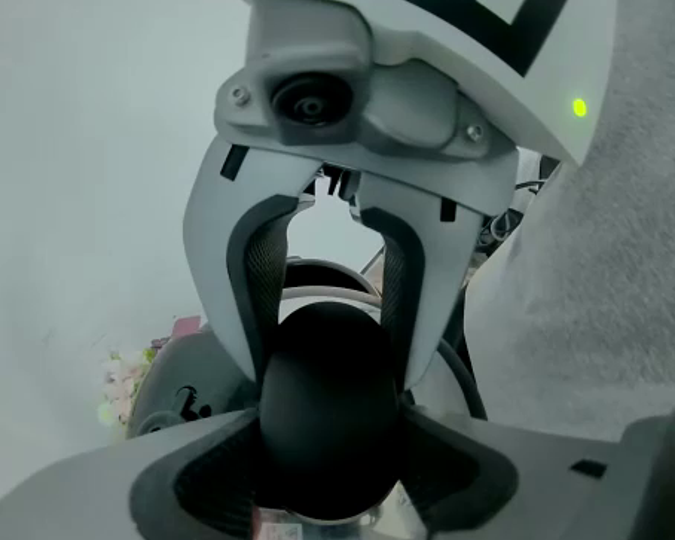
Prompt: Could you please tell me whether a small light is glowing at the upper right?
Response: Yes, it is.

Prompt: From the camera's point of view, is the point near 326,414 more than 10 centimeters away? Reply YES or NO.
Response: NO.

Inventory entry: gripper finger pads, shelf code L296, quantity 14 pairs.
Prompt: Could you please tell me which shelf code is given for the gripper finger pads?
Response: The shelf code for the gripper finger pads is L296.

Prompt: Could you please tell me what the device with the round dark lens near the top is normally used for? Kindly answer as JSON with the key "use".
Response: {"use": "capturing images or video"}

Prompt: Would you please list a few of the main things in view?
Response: Robot grippers, a camera, a black rounded object

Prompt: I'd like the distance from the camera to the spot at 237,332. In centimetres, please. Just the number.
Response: 10.3

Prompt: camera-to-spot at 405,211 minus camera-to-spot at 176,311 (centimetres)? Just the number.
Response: -43.0

